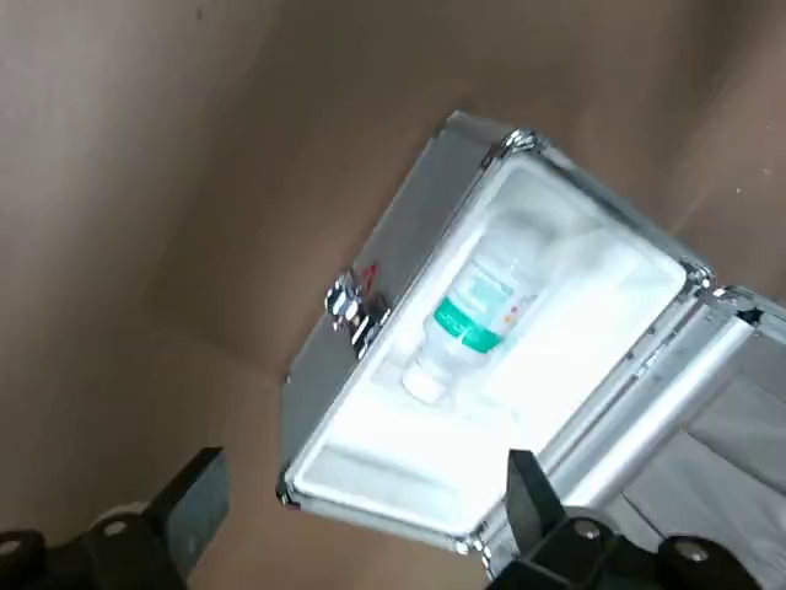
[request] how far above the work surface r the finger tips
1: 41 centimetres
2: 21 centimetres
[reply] 2: 21 centimetres
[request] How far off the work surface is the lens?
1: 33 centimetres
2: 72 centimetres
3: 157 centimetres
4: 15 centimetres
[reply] 1: 33 centimetres
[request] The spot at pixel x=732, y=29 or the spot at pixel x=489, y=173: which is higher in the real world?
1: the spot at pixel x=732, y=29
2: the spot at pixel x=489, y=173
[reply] 2: the spot at pixel x=489, y=173
